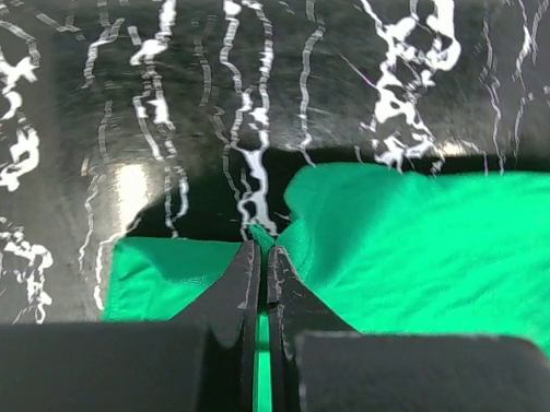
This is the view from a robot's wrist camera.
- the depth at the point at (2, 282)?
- It's about 292 mm away.
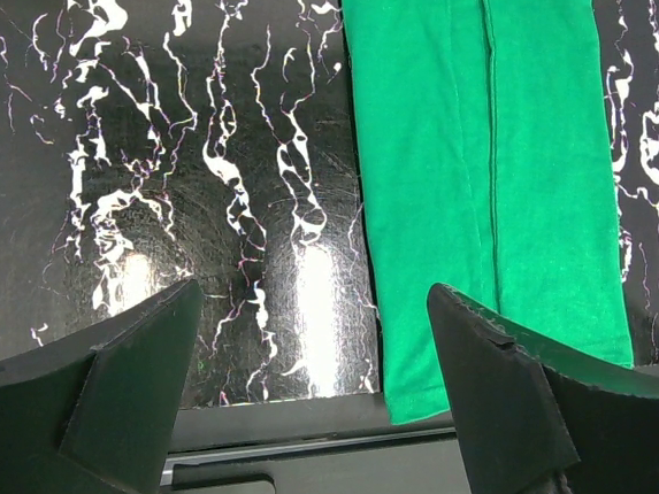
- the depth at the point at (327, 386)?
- It's about 343 mm away.
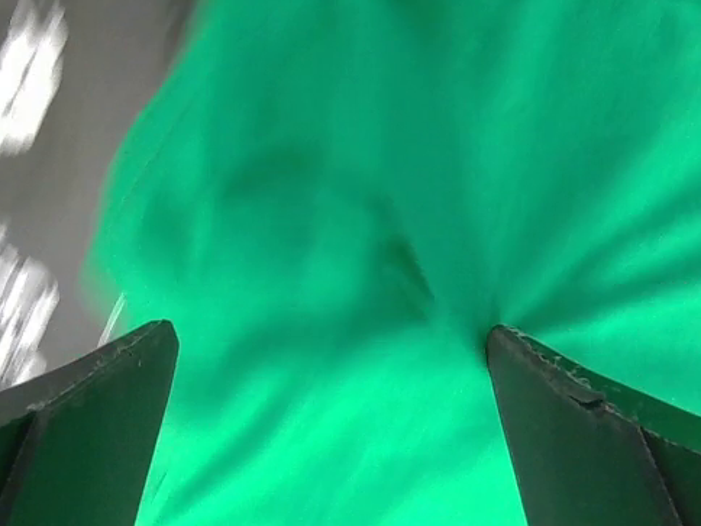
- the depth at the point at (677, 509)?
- It's about 69 mm away.
